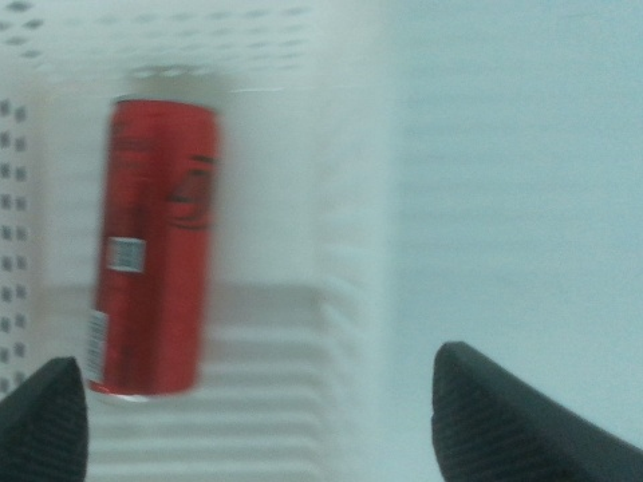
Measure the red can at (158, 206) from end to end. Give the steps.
True size ≈ 12.7 cm
Opposite edges: (142, 396), (167, 101)
Apparent size = √((167 - 142)² + (396 - 101)²) = 296 px
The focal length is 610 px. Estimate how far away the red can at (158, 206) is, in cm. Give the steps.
Distance = focal length × true size / apparent size = 610 × 12.7 / 296 = 26.2 cm
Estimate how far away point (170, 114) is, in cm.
26.0
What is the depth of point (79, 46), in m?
0.281
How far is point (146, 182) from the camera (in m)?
0.260
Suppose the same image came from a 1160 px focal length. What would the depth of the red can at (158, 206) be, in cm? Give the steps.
Distance = focal length × true size / apparent size = 1160 × 12.7 / 296 = 49.8 cm
